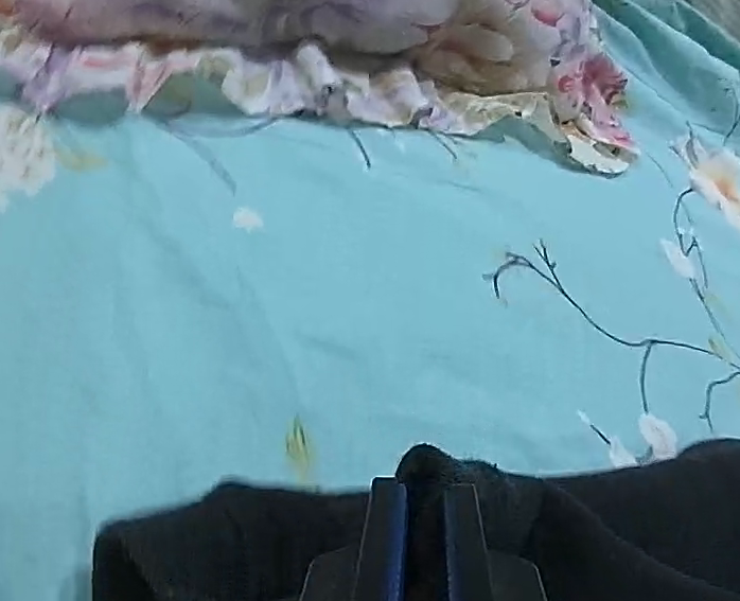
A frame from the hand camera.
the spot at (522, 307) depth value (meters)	0.31
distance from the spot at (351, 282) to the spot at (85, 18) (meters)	0.18
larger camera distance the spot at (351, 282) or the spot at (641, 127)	spot at (641, 127)
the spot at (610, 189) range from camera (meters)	0.42
